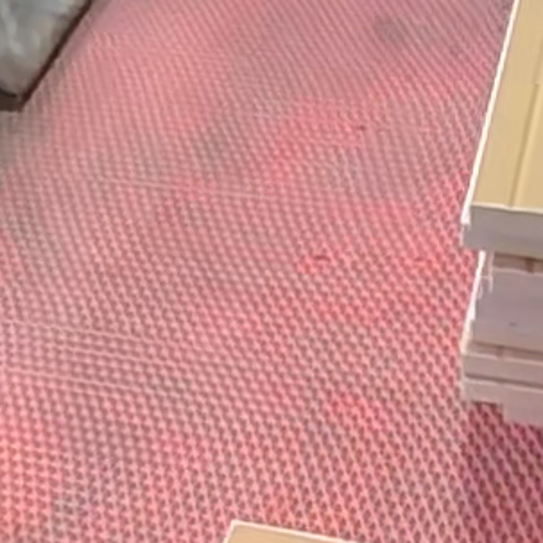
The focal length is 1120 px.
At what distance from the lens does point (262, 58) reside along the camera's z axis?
25.74 inches

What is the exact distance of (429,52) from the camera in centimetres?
62.7

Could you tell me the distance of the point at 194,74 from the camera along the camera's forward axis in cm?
65.2

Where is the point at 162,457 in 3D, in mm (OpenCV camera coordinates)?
(-51, 86, 527)

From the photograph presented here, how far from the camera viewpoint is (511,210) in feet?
1.212

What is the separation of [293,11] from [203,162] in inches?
4.95

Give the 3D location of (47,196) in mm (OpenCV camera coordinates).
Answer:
(-122, -41, 613)

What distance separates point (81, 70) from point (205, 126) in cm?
8.8

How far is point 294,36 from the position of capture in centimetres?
66.1

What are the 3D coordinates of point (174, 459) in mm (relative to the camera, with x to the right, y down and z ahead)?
(-45, 87, 525)

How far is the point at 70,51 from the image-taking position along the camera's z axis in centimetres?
66.8

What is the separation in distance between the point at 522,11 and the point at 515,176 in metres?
0.087

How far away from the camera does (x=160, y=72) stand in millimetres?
654

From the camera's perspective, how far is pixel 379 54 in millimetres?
638

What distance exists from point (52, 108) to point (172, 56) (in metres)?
0.077

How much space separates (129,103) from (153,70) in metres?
0.027

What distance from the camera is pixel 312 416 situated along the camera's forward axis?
1.753 feet
